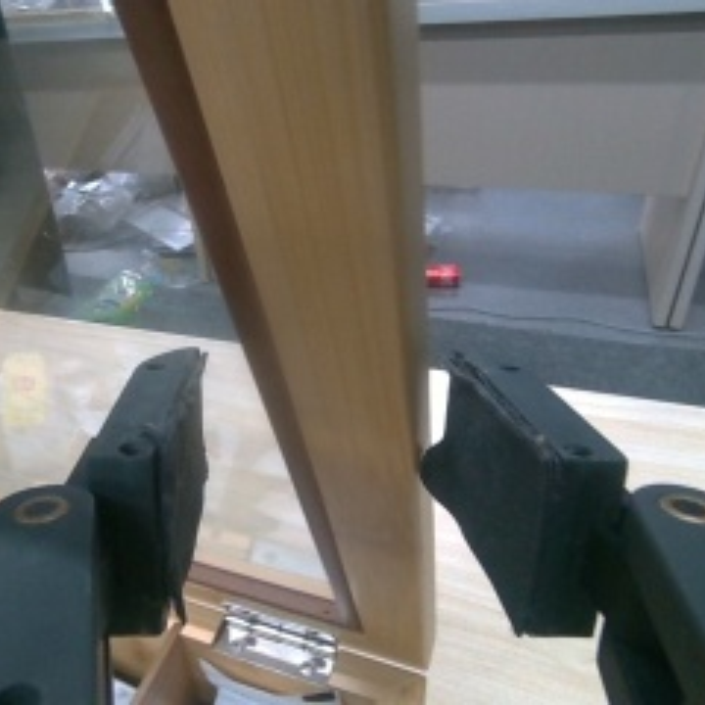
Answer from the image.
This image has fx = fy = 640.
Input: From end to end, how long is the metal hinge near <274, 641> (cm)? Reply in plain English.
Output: close to 3.8 cm
